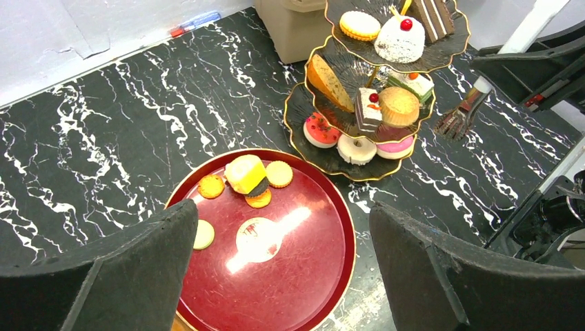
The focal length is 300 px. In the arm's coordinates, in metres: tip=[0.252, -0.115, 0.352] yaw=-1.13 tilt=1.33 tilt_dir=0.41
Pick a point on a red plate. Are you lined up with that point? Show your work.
Red plate: at (267, 279)
Going straight down, the gripper lands at: (254, 277)
Error right in the picture ~ 0.019 m
Error up in the picture ~ -0.002 m
Picture right, in the arm's axes = (cos(yaw), sin(yaw)) = (cos(-1.13), sin(-1.13)) = (0.427, -0.904)
Picture up, in the arm's axes = (-sin(yaw), cos(yaw)) = (0.904, 0.427)
Move = error right * picture right + error up * picture up = 0.019 * (0.427, -0.904) + (-0.002) * (0.904, 0.427) = (0.006, -0.018) m
Target = tip + move = (0.252, -0.115) + (0.006, -0.018) = (0.258, -0.133) m
Length of the move = sqrt(0.006**2 + (-0.018)**2) = 0.019 m
Lined up (within 0.02 m)? 0.019 < 0.02, so yes
